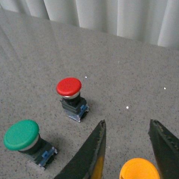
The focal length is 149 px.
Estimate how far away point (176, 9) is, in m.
0.382
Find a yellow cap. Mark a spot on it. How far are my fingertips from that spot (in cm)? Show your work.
Where the fingertips would meet: at (122, 124), depth ≈ 10.0 cm
Yellow cap: at (139, 169), depth ≈ 14.3 cm
Ahead = object depth − fingertip depth = 14.3 − 10.0 = 4.3 cm
Right of the fingertips ≈ 2.0 cm
Down from the fingertips ≈ 5.4 cm
Straight-line distance = √(ahead² + right² + down²) = √(4.3² + 2.0² + 5.4²) = 7.2 cm
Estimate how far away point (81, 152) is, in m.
0.069
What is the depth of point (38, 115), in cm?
27.9
